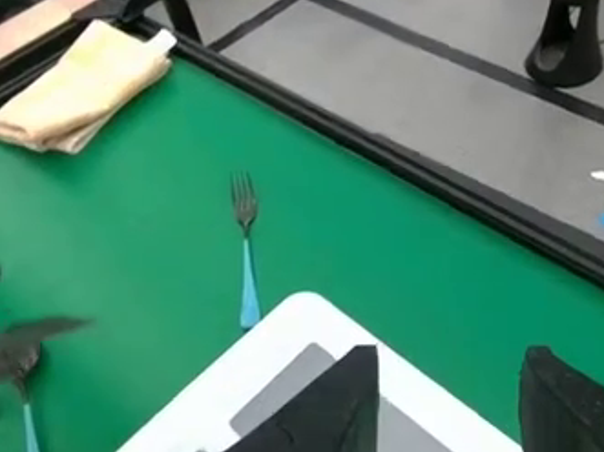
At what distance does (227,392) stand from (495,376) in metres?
0.205

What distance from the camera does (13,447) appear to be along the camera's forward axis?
48.3 centimetres

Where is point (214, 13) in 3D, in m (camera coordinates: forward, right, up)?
(2.459, -0.331, 0.835)

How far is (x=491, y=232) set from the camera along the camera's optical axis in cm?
52.5

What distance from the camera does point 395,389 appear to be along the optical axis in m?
0.430

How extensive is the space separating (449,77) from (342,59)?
395 mm

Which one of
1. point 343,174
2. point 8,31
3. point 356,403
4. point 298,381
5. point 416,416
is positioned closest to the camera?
point 356,403

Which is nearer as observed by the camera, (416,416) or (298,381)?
(416,416)

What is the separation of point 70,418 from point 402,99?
162.6cm

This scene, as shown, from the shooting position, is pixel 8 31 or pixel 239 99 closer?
pixel 239 99

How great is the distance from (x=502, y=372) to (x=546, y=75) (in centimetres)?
163.9

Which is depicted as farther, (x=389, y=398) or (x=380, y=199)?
(x=380, y=199)

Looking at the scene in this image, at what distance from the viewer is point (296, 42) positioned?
222.8 centimetres

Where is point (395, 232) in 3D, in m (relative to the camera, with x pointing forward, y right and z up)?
(0.547, 0.088, -0.006)

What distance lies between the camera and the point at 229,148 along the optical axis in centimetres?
66.0

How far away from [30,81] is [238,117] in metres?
0.281

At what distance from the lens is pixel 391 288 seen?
19.99 inches

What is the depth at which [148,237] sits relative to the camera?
59.8 cm

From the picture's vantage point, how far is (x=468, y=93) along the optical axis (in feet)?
6.199

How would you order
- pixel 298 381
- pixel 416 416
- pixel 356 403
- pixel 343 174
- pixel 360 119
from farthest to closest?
pixel 360 119
pixel 343 174
pixel 298 381
pixel 416 416
pixel 356 403

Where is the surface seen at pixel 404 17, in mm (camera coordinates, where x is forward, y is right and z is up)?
(2219, 387, 778)

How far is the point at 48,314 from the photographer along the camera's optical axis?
56.3 centimetres

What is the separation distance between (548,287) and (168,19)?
2.177 ft
